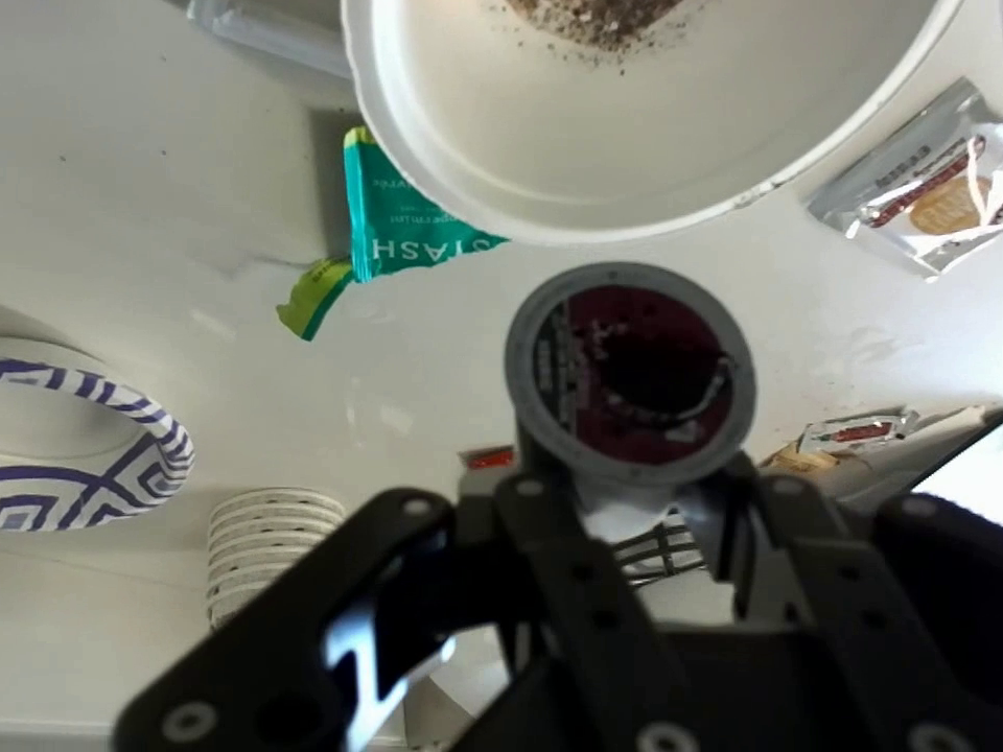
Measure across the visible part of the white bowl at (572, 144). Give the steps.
Physical size ≈ 14.2 cm
Edges: (368, 122), (866, 122)
Size in the image = 866 - 368 = 498 px
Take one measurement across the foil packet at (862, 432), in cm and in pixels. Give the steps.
Physical size ≈ 7.6 cm
Edges: (798, 442), (913, 426)
Size in the image = √((913 - 798)² + (442 - 426)²) = 116 px
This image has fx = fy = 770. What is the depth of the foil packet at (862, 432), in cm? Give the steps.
Distance from the camera = focal length · physical size / size in the image = 770 · 7.6 / 116 = 50.4 cm
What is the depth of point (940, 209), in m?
0.326
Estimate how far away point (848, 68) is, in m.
0.217
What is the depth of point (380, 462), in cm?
46.3
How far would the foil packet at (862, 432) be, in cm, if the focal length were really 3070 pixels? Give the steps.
Distance from the camera = focal length · physical size / size in the image = 3070 · 7.6 / 116 = 201.1 cm
